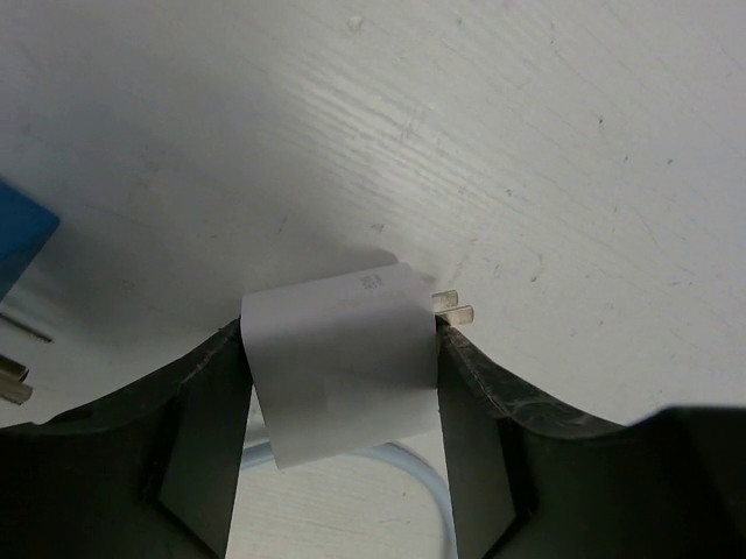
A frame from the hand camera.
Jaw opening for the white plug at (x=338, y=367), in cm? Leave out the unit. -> 5.3
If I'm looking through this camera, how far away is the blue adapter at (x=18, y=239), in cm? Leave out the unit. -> 11.1
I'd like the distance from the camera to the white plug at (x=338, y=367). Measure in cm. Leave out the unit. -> 13.1
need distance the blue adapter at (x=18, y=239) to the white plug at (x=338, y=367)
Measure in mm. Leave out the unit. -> 87
